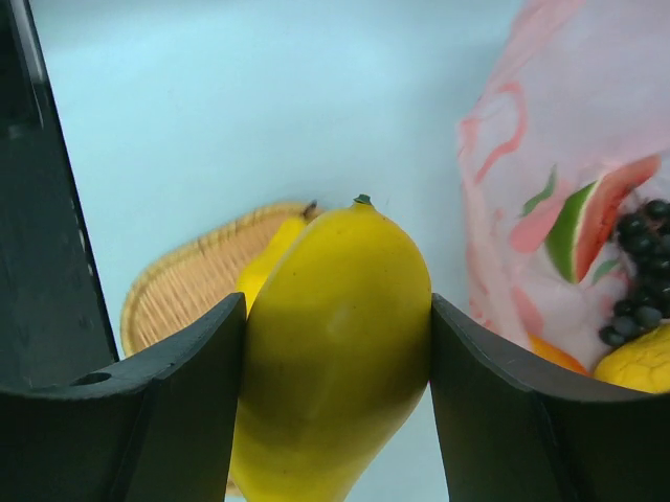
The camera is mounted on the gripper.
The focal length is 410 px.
the yellow mango at <335, 345> camera distance: 11.0 cm
the surface at <452, 132> distance to camera: 38.9 cm
closer to camera (the surface at <352, 19> vs the lemon at <639, 361>): the lemon at <639, 361>
Distance (the surface at <176, 56>, the yellow mango at <335, 345>): 36.3 cm
depth of the surface at <247, 136>: 36.7 cm
deeper of the surface at <176, 56> and the surface at <40, 351>: the surface at <176, 56>
the surface at <104, 340> z distance from camera: 32.6 cm
